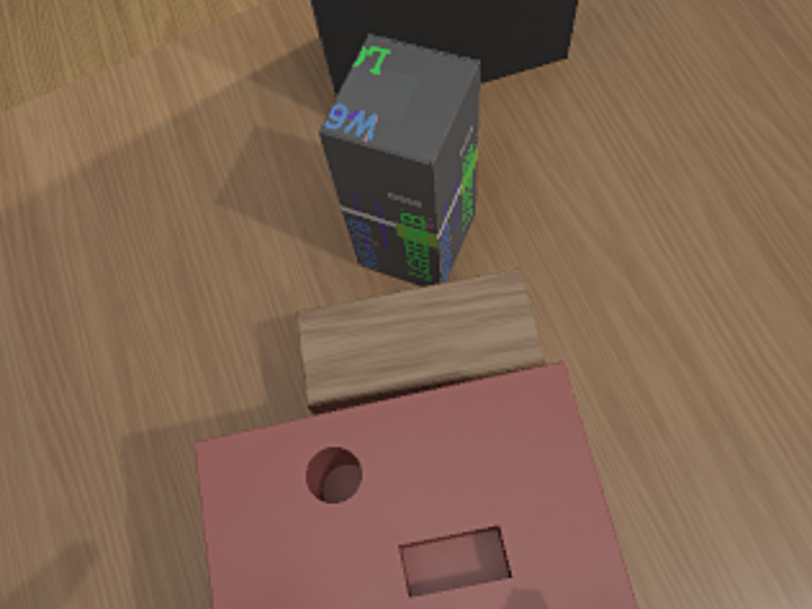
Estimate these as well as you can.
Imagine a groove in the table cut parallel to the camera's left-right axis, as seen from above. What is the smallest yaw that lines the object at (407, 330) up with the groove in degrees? 10°
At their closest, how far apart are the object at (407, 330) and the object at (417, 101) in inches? 0.4 inches
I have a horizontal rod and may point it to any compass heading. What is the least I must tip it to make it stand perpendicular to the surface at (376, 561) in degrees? 90°
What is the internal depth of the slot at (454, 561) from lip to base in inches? 0.4 inches
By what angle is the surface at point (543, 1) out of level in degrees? 90°
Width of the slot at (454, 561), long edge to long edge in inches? 0.5 inches
